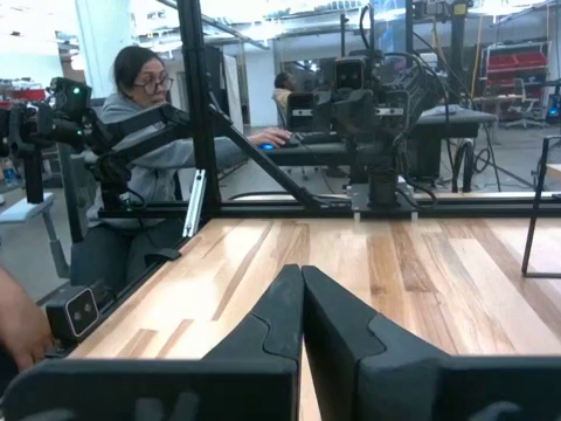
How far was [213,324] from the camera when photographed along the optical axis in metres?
0.44

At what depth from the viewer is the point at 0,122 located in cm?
72.2

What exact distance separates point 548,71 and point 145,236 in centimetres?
463.7

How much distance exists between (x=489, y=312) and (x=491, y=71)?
4.46m

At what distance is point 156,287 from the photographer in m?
0.54

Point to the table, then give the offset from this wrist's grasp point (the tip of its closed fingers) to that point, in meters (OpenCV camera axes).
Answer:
(203, 275), offset (-0.120, 0.077, 0.453)

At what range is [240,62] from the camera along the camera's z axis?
376.9 centimetres

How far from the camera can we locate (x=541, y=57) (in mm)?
3996

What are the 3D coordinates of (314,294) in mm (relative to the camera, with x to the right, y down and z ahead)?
(8, 19, 87)

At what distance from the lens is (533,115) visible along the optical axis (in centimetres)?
412.5

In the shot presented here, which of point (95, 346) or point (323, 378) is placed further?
point (95, 346)

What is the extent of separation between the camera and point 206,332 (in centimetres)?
42.5

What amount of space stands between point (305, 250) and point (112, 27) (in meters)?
3.64

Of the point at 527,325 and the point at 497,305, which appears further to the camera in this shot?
the point at 497,305

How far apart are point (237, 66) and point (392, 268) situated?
11.803 ft

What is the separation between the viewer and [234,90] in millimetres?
3728

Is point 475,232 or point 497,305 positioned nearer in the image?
point 497,305

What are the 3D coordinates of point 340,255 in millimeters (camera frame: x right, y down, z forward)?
(94, 71, 606)
